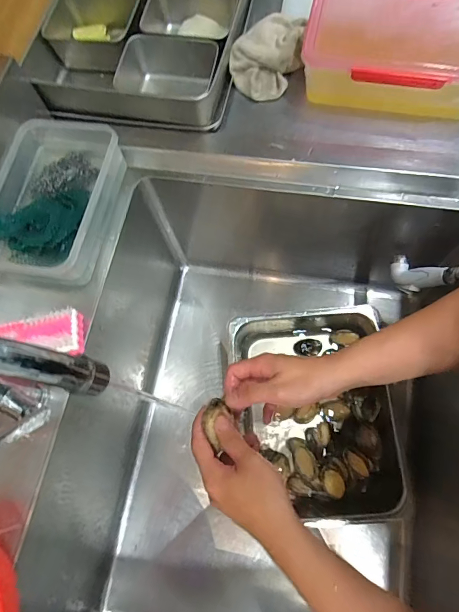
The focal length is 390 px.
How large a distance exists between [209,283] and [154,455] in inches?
13.99

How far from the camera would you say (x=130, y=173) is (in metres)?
0.584

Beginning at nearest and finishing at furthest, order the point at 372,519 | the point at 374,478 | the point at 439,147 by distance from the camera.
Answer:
the point at 439,147
the point at 372,519
the point at 374,478

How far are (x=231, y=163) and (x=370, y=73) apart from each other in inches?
8.42

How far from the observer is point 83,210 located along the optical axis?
0.531 metres

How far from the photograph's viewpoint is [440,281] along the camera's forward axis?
542 millimetres

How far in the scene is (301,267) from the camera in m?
0.783

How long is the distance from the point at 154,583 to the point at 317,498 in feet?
1.013

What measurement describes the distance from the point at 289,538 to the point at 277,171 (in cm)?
44.2

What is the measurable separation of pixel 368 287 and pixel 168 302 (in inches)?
16.22

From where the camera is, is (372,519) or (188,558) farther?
(188,558)

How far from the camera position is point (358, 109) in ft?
1.846

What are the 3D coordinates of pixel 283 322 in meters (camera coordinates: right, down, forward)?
(0.101, 0.030, 0.724)

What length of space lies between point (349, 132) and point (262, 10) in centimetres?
47.7

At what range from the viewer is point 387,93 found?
54.2 cm

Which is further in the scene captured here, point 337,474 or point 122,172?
point 337,474

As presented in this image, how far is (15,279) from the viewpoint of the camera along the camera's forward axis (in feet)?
1.799

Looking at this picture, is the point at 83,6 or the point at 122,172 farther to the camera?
the point at 83,6

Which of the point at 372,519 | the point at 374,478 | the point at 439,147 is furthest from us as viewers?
the point at 374,478

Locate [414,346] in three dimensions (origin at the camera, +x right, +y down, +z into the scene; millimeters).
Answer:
(182, 40, 375)

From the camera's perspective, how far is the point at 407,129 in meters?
0.553

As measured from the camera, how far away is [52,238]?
1.687 ft

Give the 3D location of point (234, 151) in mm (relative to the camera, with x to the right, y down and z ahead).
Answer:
(8, -223, 561)
